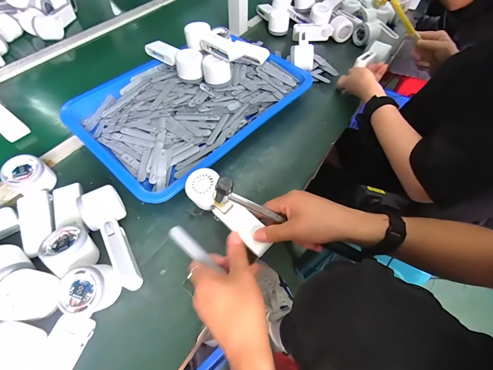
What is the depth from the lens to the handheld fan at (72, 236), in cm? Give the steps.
Edges: (54, 189), (75, 267)
Actual size across the view ≈ 12.3 cm
Size in pixels = √((75 - 54)² + (267 - 189)²) = 81 px
Focal length ≈ 260 px
Depth = focal length · actual size / size in pixels = 260 · 12.3 / 81 = 39.5 cm
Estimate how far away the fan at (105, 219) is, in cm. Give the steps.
Edges: (91, 190), (139, 288)
Actual size across the view ≈ 16.1 cm
Size in pixels = √((139 - 91)² + (288 - 190)²) = 109 px
Depth = focal length · actual size / size in pixels = 260 · 16.1 / 109 = 38.4 cm
